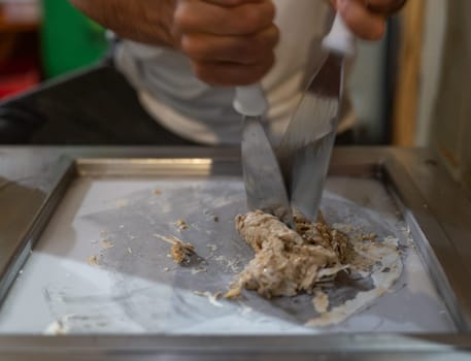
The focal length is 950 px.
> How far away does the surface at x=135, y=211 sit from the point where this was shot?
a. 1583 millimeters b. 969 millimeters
b.
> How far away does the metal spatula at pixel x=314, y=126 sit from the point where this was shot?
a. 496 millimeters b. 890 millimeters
b.
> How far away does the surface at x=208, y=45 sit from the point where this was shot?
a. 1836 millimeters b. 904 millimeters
b.
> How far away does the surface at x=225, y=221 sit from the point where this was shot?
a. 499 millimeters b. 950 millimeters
b.
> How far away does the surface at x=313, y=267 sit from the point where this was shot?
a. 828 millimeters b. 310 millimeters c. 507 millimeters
a.
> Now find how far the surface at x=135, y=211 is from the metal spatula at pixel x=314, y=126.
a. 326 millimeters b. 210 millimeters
b.
